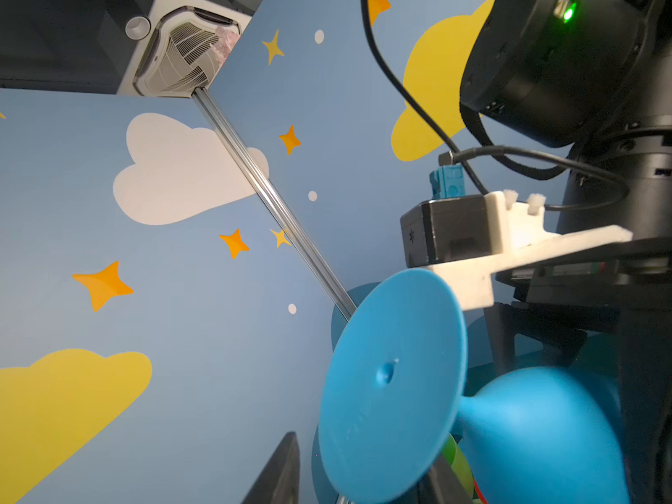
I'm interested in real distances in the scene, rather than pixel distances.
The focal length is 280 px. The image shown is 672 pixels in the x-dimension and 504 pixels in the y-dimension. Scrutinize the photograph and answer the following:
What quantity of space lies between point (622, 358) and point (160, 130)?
0.765 metres

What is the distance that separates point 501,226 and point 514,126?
86 mm

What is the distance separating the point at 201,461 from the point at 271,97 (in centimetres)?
70.0

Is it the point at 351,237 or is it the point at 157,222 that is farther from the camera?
the point at 351,237

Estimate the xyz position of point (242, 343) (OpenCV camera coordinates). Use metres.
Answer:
(-0.183, 0.171, 0.561)

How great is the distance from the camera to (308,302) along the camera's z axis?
749mm

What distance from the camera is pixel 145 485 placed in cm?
37.0

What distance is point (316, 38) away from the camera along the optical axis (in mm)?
630

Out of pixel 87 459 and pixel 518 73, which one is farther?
pixel 87 459

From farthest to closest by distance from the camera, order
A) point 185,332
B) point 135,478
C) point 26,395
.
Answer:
point 185,332
point 135,478
point 26,395

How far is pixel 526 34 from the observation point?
0.129m

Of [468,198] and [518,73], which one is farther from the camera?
[518,73]

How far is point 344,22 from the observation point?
0.600 m

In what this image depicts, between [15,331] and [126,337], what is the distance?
0.108 metres

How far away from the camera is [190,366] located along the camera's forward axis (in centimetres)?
47.5

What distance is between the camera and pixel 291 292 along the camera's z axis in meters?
0.719

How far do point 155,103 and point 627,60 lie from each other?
0.765 metres

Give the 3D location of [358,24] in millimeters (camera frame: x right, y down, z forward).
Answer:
(48, -409, 592)

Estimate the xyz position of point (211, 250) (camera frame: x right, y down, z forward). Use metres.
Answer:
(-0.253, 0.002, 0.599)

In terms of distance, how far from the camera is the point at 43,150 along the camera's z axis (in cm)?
46.4

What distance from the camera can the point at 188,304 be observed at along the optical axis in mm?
517

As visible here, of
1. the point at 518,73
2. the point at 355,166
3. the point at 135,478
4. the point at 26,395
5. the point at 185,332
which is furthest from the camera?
the point at 355,166

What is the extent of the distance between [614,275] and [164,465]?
0.532 meters
